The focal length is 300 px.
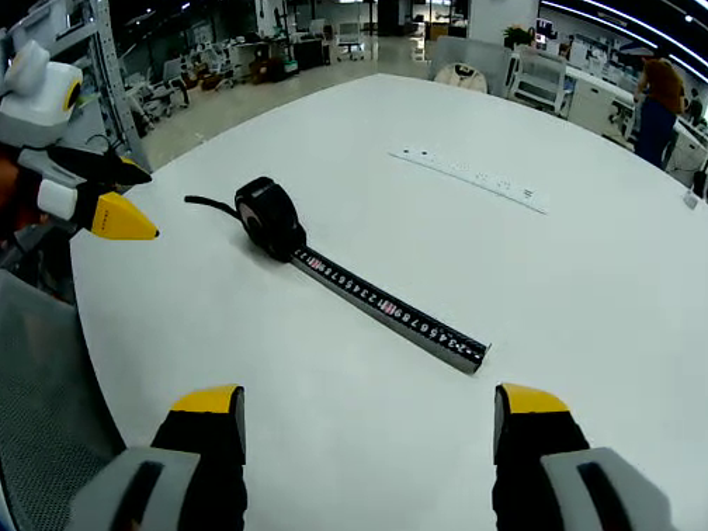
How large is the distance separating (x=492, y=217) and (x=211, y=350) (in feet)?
1.26

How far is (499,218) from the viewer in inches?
14.64

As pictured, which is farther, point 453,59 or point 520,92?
point 520,92

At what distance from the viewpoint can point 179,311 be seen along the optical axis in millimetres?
301

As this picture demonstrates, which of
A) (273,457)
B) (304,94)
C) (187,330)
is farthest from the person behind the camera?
(304,94)

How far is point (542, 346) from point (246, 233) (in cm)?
37.9

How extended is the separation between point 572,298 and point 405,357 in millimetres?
211

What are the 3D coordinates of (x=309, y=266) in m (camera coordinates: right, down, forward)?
(-0.049, 0.001, 0.324)

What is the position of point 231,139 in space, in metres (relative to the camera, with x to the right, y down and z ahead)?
(-0.295, -0.292, 0.616)

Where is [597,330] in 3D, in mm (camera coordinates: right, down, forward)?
(268, 78, 243)

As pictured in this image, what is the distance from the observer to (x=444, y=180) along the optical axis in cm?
43.9

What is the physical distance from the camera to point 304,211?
40.4 cm

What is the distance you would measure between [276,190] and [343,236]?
0.337 feet

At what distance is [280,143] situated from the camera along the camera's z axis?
567 millimetres

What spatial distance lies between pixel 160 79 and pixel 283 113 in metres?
5.13

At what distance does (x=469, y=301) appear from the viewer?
289 mm

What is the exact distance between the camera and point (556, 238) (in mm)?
342

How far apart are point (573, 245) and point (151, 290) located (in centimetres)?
57.3

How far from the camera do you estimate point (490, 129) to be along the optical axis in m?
0.58

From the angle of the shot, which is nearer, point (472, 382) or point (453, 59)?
point (472, 382)

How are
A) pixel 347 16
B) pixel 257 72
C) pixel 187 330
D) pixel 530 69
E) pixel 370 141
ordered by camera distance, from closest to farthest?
1. pixel 187 330
2. pixel 370 141
3. pixel 530 69
4. pixel 257 72
5. pixel 347 16

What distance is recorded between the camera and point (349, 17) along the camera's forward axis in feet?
14.45

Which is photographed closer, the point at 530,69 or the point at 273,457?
the point at 273,457
